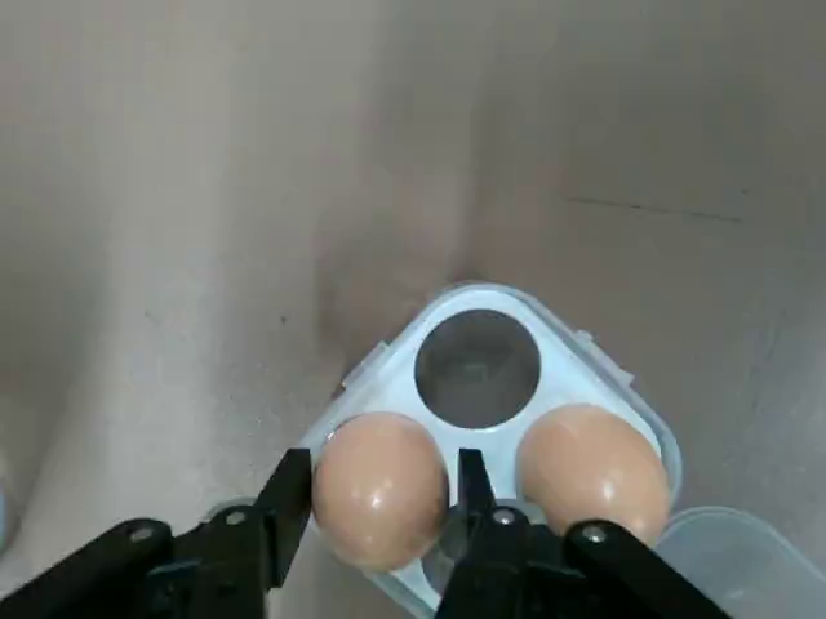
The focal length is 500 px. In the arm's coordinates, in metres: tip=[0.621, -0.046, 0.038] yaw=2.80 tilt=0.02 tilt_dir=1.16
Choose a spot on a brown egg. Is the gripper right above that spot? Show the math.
Brown egg: at (378, 488)
Spot straight below the gripper: (388, 478)
Offset right in the image ≈ -0.001 m
Offset up in the image ≈ 0.010 m
Image right, in the arm's axes = (cos(yaw), sin(yaw)) = (cos(2.80), sin(2.80)) = (-0.942, 0.335)
Image up, in the arm's axes = (-sin(yaw), cos(yaw)) = (-0.335, -0.942)
Move = offset right × image right + offset up × image up = -0.001 × (-0.942, 0.335) + 0.010 × (-0.335, -0.942) = (-0.002, -0.010) m
Target = tip + move = (0.621, -0.046) + (-0.002, -0.010) = (0.619, -0.056) m
Length of the move = √((-0.002)² + (-0.010)²) = 0.010 m
Lined up (within 0.02 m)? 0.010 < 0.02, so yes
